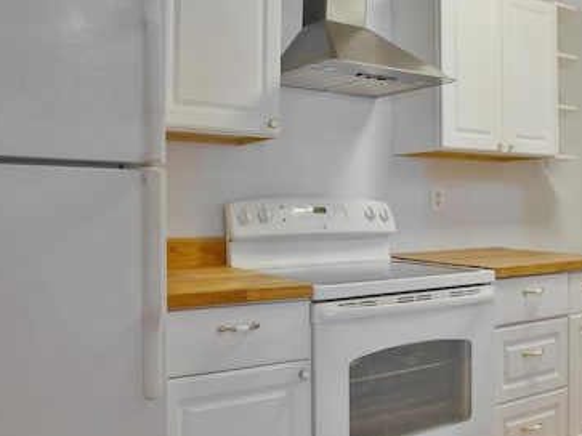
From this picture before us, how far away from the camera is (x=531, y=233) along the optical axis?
312cm

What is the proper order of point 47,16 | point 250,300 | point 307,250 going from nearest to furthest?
point 47,16 → point 250,300 → point 307,250

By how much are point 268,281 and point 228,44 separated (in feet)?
2.68

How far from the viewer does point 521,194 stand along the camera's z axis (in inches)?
121

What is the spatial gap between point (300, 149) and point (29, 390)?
1483mm

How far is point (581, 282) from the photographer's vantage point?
2.39 metres

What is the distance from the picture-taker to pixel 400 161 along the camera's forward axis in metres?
2.59

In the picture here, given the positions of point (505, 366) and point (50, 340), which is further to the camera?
point (505, 366)

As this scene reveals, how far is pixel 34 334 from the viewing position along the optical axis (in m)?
1.10

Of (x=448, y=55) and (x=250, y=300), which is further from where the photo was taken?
(x=448, y=55)

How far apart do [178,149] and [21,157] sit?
0.96 metres

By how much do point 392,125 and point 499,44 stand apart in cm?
60

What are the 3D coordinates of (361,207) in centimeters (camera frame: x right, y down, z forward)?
(30, -5, 237)

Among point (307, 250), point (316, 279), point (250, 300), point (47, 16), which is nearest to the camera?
point (47, 16)

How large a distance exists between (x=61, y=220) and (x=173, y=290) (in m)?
0.41

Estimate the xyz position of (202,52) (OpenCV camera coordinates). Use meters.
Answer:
(-0.29, -0.55, 1.80)

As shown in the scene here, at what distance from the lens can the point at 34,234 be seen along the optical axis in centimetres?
110

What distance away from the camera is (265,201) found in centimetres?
214

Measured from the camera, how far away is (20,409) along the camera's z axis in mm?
1090

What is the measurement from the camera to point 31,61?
1.09 metres

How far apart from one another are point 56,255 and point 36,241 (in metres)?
0.05

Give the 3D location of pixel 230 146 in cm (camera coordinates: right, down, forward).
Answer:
(-24, -28, 213)

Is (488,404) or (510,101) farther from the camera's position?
(510,101)
